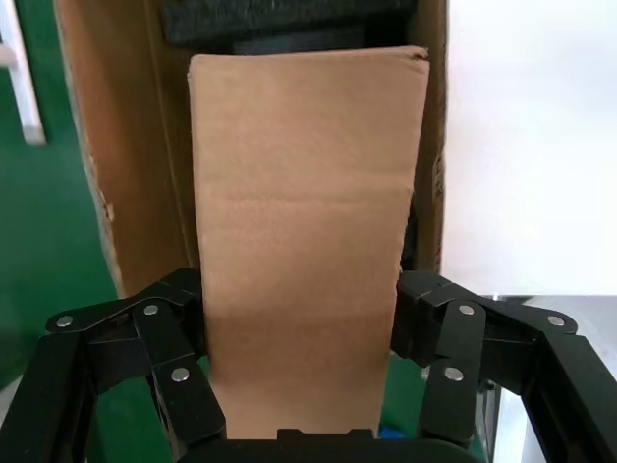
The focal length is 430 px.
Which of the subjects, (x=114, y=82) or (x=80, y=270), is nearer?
(x=114, y=82)

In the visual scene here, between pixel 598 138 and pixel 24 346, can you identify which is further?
pixel 24 346

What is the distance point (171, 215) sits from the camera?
19.68 inches

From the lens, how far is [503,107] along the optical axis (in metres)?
0.451

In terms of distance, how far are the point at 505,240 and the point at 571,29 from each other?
0.704 feet

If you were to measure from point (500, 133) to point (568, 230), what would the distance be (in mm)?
134

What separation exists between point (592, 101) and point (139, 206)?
0.458 m

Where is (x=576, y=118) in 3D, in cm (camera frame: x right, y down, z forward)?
(26.1, -11.1, 44.5)

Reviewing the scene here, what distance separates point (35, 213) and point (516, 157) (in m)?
1.255

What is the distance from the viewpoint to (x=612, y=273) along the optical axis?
1.643 feet

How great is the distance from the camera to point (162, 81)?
478 millimetres

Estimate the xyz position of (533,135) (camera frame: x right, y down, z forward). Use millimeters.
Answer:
(227, -98, 457)

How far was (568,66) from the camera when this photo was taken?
1.405 ft

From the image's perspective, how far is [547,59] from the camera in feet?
1.405

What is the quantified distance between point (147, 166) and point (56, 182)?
0.880 m

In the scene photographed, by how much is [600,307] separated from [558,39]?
0.520m

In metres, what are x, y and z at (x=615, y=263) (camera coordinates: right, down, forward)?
(0.333, 0.036, 0.497)

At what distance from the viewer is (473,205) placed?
0.494 m

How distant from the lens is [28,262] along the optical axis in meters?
1.268

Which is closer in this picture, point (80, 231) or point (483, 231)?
point (483, 231)

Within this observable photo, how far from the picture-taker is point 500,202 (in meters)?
0.489
